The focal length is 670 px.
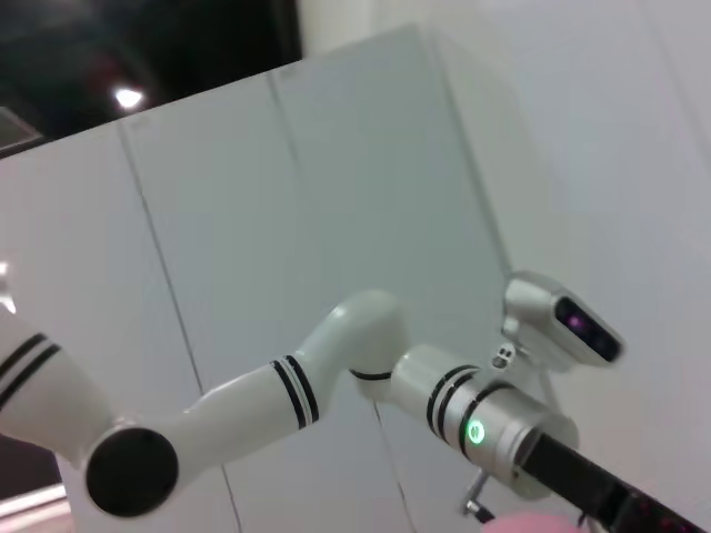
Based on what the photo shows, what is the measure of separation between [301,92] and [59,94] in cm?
246.2

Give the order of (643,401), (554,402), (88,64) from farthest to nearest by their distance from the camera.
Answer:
1. (88,64)
2. (554,402)
3. (643,401)

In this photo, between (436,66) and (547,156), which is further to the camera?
(436,66)

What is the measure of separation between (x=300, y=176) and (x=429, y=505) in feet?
2.492

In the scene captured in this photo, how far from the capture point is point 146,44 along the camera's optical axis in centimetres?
351.7

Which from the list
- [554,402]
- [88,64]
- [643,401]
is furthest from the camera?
[88,64]

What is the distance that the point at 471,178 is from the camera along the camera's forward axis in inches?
56.97

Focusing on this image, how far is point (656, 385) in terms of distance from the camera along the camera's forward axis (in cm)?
93.4

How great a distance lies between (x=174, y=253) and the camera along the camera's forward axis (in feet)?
4.869

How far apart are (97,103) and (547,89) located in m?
2.983

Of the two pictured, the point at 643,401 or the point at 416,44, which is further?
the point at 416,44

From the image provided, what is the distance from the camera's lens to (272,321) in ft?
4.809

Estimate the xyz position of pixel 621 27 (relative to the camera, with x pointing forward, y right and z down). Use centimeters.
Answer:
(75.6, 28.7, -26.9)

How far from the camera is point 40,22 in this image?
308.0 cm

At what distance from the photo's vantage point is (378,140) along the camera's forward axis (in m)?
1.462

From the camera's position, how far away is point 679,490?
0.957 m

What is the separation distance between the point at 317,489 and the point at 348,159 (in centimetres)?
71.9

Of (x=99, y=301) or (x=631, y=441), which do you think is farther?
(x=99, y=301)

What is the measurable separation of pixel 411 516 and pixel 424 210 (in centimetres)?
65.4

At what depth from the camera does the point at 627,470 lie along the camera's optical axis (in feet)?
3.708

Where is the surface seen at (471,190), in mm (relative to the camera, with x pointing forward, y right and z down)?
(1446, 233, -169)

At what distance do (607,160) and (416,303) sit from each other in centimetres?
63.6

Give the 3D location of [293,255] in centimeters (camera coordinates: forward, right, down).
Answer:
(146.5, -15.2, -2.8)
